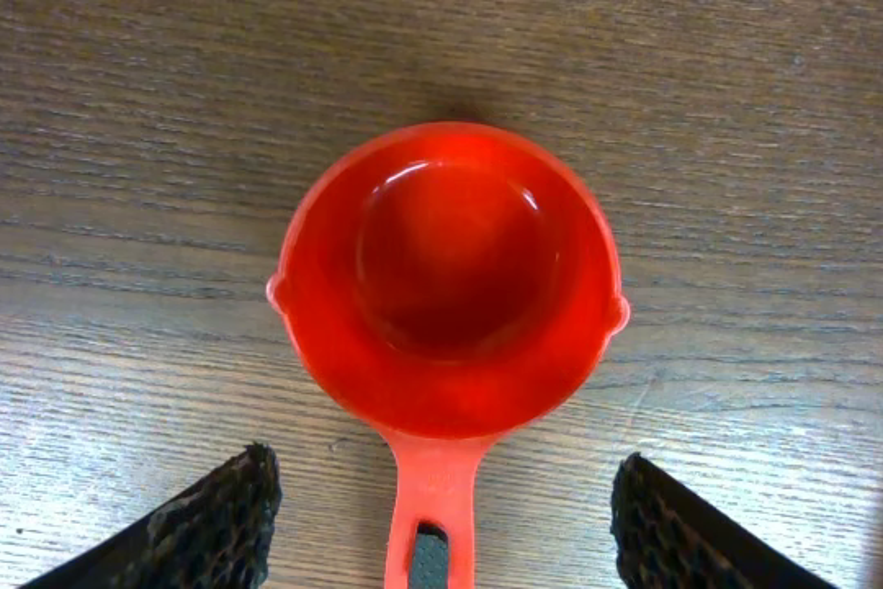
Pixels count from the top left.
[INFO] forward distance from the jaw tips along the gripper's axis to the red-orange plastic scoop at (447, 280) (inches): 1.4
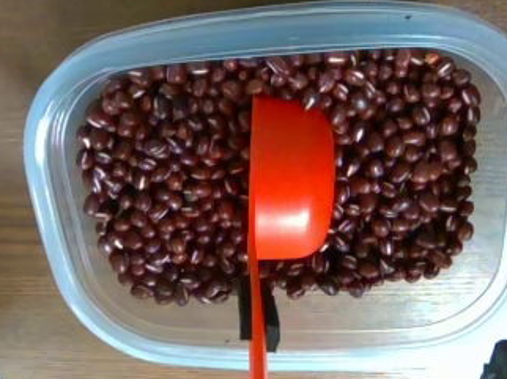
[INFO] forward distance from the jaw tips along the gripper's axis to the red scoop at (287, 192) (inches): 3.0
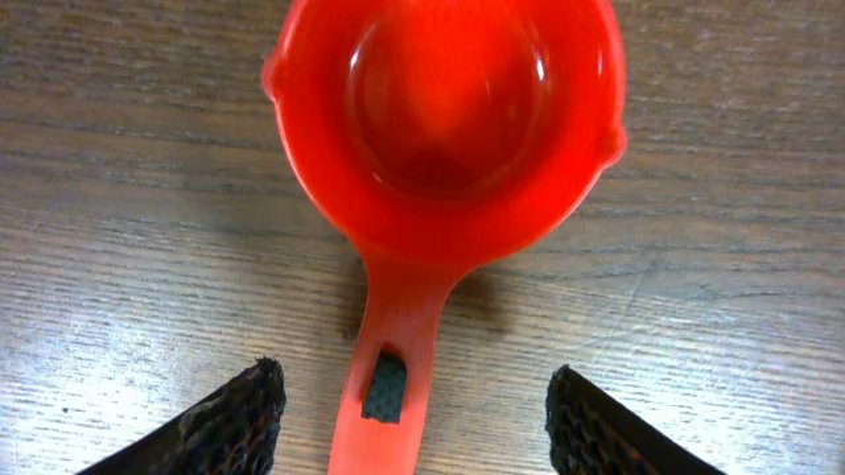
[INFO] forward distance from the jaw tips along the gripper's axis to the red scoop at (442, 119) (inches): 1.2
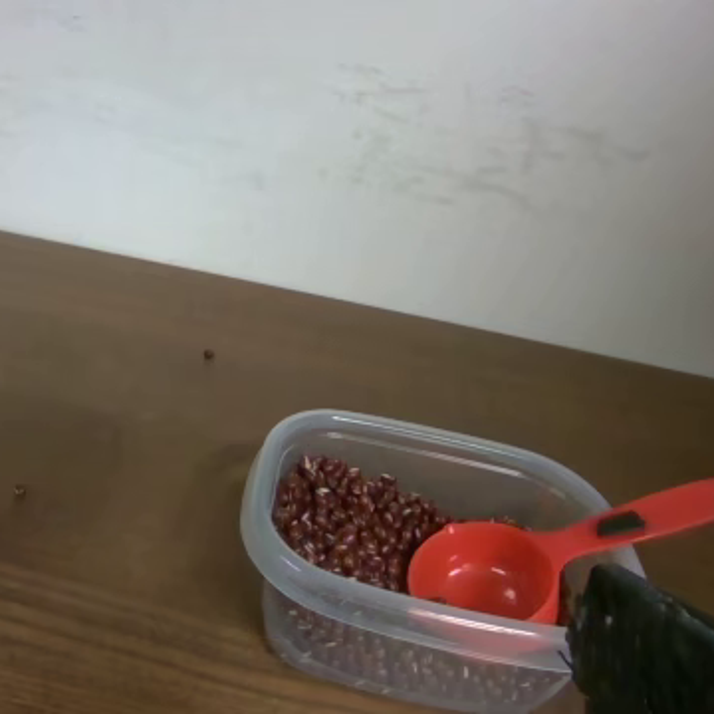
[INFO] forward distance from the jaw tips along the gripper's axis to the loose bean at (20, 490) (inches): 7.9
